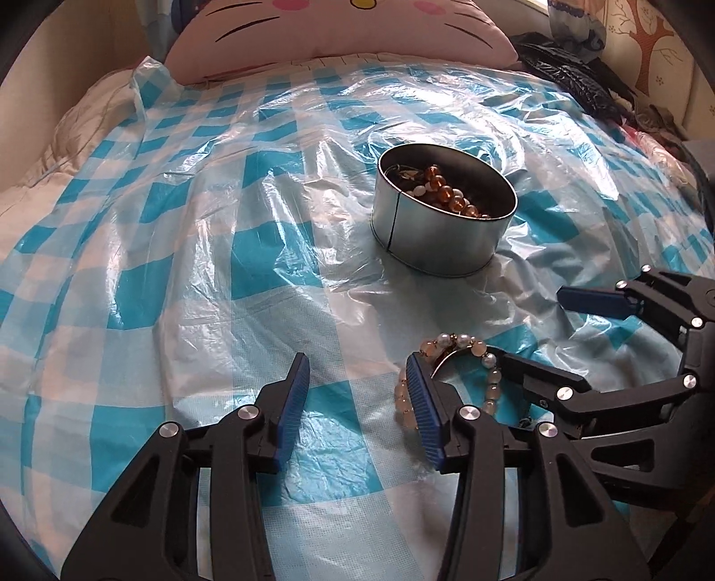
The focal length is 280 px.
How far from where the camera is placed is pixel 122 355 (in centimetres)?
12.4

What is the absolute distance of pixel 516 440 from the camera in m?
0.066

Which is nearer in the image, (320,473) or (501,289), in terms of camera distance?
(320,473)

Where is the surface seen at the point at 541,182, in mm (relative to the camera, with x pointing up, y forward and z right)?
(104, 204, 177)

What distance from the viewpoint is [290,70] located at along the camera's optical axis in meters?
0.533

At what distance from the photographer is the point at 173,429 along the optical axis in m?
0.063

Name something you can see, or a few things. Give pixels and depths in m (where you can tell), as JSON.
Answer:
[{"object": "round metal tin", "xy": [440, 244], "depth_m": 0.154}, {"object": "pink cat-face pillow", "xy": [340, 31]}, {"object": "plastic sheet", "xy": [201, 250], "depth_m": 0.162}]

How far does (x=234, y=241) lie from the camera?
0.554 ft

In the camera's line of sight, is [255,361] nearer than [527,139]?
Yes

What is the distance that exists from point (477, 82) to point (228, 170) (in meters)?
0.626

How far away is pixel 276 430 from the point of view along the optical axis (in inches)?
2.89

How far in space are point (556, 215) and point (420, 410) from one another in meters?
0.209

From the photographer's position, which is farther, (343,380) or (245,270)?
(245,270)

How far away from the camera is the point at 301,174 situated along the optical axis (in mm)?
210

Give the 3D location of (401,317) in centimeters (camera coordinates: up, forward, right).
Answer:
(-1.4, 15.0, 2.6)

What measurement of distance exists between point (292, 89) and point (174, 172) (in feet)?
1.183

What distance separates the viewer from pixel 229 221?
0.589 feet

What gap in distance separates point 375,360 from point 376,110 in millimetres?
357
